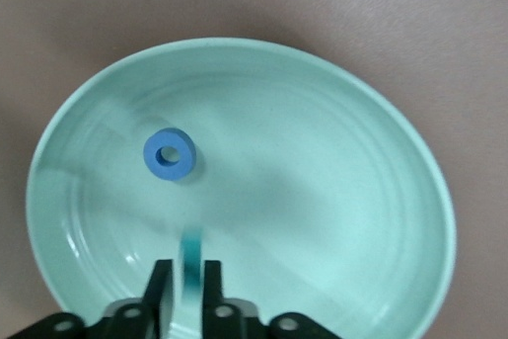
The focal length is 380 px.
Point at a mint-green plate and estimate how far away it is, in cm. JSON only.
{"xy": [314, 190], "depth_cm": 18.4}
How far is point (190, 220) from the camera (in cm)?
20.0
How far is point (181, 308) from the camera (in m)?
0.220
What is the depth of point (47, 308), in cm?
24.6
